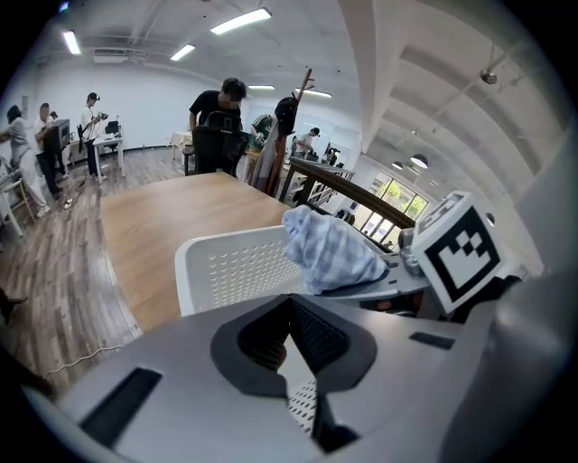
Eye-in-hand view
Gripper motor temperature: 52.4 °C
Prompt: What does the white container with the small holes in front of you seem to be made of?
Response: White plastic

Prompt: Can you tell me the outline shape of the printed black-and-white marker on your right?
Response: The marker is square.

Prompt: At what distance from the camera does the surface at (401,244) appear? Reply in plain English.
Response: About 14.1 centimeters.

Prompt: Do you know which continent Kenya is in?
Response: Kenya is in Africa.

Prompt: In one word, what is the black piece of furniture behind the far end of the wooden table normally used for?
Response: Sitting

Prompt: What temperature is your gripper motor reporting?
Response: My gripper motor is reporting 52.4 °C.

